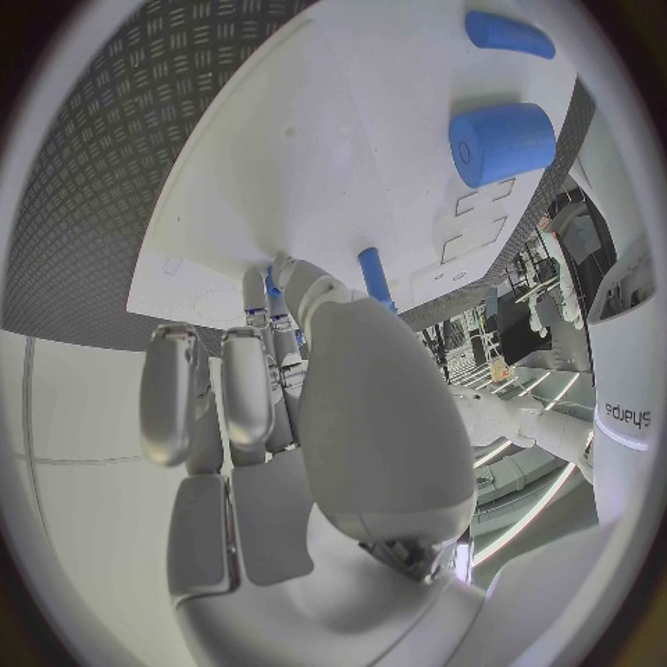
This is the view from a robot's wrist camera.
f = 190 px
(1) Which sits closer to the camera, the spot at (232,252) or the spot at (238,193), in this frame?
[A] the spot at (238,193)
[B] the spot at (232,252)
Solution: A
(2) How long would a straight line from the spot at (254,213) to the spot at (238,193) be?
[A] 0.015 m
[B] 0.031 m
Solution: A
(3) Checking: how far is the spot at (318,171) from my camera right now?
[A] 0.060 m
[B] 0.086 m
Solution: B
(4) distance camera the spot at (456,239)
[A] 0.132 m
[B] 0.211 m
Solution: A
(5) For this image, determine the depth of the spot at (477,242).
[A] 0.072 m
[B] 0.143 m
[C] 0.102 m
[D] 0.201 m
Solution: B
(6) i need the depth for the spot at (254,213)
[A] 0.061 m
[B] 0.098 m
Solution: B
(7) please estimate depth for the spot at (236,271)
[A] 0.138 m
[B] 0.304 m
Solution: A
